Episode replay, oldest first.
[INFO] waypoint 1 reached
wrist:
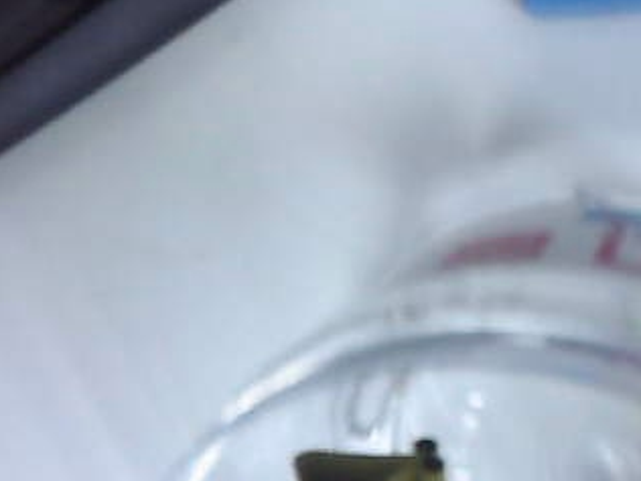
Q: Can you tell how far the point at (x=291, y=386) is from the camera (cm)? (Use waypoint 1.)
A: 14.5cm
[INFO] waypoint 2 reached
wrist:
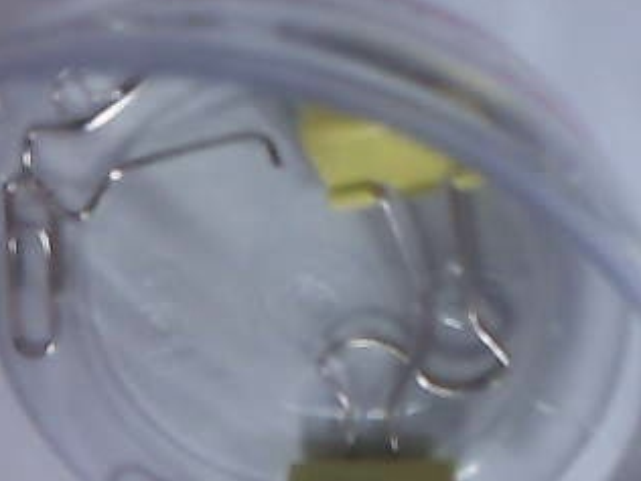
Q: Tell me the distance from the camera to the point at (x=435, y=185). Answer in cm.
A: 13.1cm
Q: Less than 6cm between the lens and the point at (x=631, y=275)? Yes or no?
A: No
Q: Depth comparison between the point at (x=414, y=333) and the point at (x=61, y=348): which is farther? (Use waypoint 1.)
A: The point at (x=61, y=348)
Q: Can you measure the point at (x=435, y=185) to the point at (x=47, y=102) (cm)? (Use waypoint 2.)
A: 5.6cm
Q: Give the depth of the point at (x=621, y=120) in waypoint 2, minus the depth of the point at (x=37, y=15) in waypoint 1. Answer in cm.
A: -2.6cm
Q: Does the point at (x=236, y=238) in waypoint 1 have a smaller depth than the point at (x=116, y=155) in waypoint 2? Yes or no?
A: No
